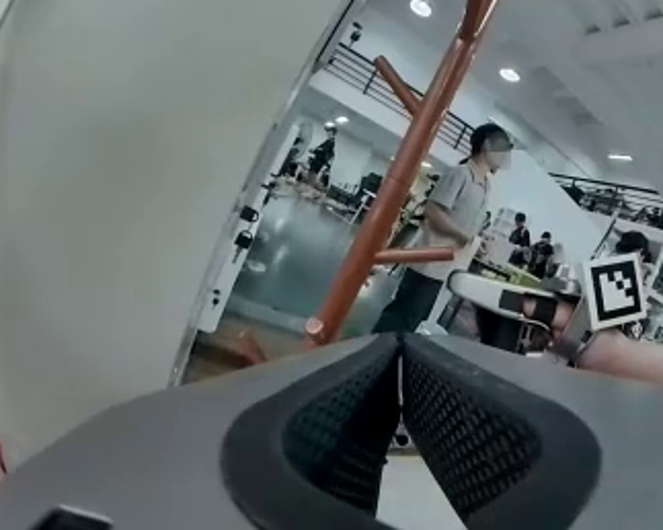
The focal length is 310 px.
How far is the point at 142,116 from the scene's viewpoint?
0.33m

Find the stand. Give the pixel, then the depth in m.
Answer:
[427, 128], 0.314 m

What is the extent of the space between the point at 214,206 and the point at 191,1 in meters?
0.26

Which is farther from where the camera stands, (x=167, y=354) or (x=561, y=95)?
(x=561, y=95)

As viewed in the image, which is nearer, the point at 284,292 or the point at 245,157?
the point at 245,157

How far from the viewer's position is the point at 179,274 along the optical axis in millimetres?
411

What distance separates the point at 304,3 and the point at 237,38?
0.314ft

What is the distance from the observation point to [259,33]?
1.021 feet

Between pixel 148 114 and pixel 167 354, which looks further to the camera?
pixel 167 354

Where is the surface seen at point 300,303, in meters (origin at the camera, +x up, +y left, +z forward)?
(-0.286, 0.231, 2.407)

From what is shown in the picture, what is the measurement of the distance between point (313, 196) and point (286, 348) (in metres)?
2.51

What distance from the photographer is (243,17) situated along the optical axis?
0.30 metres

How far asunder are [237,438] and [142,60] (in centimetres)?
42.5

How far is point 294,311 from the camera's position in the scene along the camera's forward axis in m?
2.29

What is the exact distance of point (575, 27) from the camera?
1.39 metres

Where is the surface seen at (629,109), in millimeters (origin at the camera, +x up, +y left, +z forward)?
(1291, -2698, 1771)

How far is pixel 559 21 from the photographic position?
1.40m

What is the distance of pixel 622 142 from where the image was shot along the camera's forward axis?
2041 millimetres
